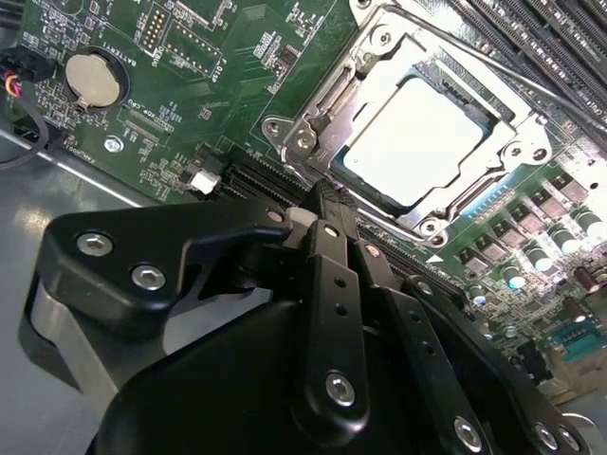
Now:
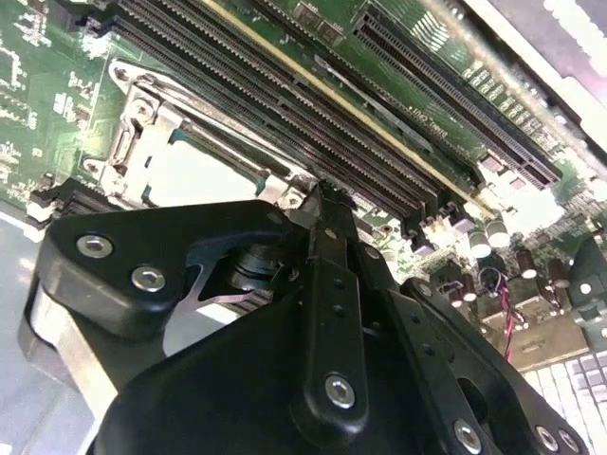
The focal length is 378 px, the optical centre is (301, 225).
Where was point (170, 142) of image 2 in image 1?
[399, 83]
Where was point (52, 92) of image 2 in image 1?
[260, 30]
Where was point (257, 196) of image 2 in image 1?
[476, 149]
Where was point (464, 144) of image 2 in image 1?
out of view
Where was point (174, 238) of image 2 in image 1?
on the gripper
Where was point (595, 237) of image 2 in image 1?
out of view
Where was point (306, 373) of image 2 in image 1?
on the gripper
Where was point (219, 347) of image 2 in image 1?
on the gripper
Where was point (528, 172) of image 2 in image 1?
out of view
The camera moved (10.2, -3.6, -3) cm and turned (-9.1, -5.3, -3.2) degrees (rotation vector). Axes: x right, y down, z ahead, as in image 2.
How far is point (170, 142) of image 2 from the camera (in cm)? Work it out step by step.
Match in image 1: (399, 83)
Lens distortion: small
Corrected for the turn = (399, 83) rotated by (9.1, 5.3, 3.2) degrees = (457, 11)
Parallax in x = 457 − 170 = 287 px
Pixels from centre = 457 − 301 = 156 px
Depth = (focal length × move right − pixels from centre × move ahead) ÷ parallax = (378 × 10.2 − 156 × (-3)) ÷ 287 = (3855.6 − (-468)) ÷ 287 = 4323.6 ÷ 287 = 15.1 cm
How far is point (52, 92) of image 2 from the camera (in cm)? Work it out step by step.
Match in image 1: (260, 30)
Lens distortion: small
Corrected for the turn = (260, 30) rotated by (9.1, 5.3, 3.2) degrees = (307, -54)
Parallax in x = 307 − 52 = 255 px
Pixels from centre = 307 − 301 = 6 px
Depth = (focal length × move right − pixels from centre × move ahead) ÷ parallax = (378 × 10.2 − 6 × (-3)) ÷ 255 = (3855.6 − (-18)) ÷ 255 = 3873.6 ÷ 255 = 15.2 cm
